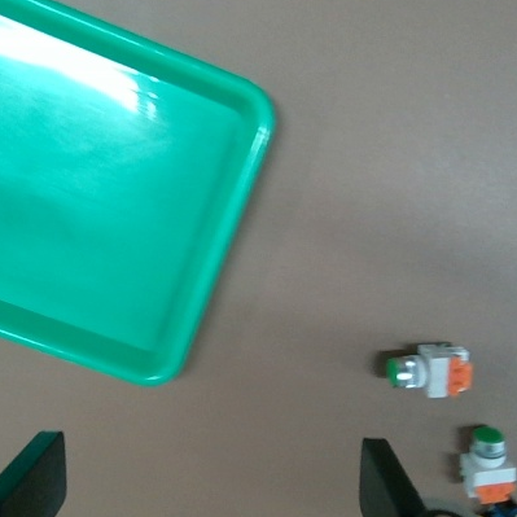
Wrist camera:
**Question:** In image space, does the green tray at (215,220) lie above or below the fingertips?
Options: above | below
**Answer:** above

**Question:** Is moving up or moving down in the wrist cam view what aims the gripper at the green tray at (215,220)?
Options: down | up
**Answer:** up

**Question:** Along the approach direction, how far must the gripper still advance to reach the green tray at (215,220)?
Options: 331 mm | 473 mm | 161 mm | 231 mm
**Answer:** 231 mm

